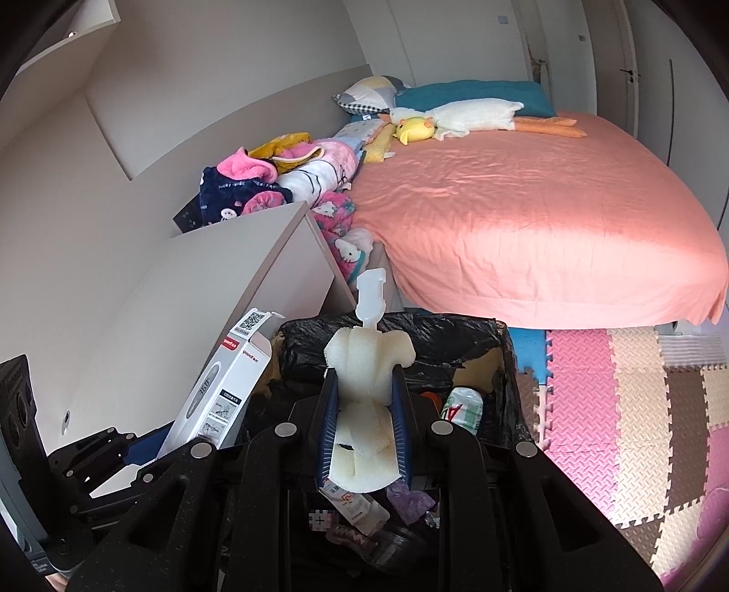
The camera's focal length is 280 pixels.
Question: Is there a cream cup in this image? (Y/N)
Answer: N

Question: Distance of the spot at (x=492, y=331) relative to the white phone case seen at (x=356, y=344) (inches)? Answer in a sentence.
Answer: I can't answer that: there isn't a white phone case in the photo.

